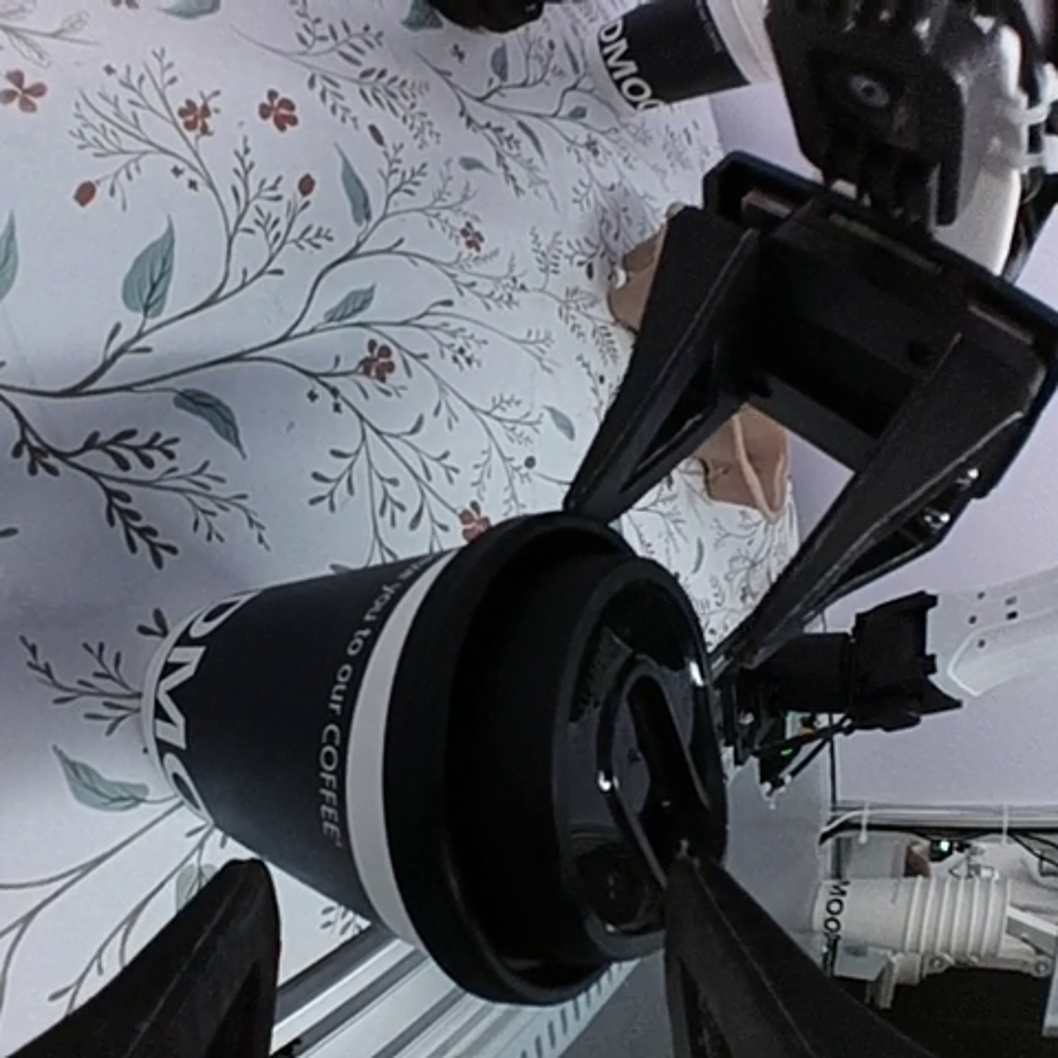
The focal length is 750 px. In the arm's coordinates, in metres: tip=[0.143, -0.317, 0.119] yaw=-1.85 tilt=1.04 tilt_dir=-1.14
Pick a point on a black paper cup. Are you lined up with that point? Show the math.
Black paper cup: at (322, 715)
Spot straight below the gripper: (455, 893)
Gap right in the picture ≈ -0.001 m
Gap up in the picture ≈ 0.024 m
Picture right, in the arm's axes = (cos(yaw), sin(yaw)) = (cos(-1.85), sin(-1.85)) = (-0.276, -0.961)
Picture up, in the arm's axes = (-sin(yaw), cos(yaw)) = (0.961, -0.276)
Move = gap right × picture right + gap up × picture up = -0.001 × (-0.276, -0.961) + 0.024 × (0.961, -0.276) = (0.023, -0.006) m
Goal = tip + move = (0.143, -0.317) + (0.023, -0.006) = (0.166, -0.323) m
Distance to move = √(0.023² + (-0.006)²) = 0.024 m
Lined up (within 0.02 m)? 0.024 ≥ 0.02, so no
